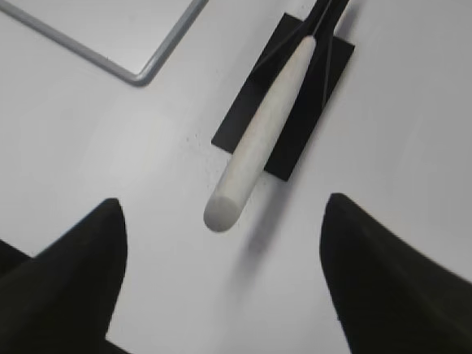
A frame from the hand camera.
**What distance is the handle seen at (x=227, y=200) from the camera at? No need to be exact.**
It's roughly 21 cm from the lens.

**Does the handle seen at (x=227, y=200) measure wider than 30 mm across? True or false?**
False.

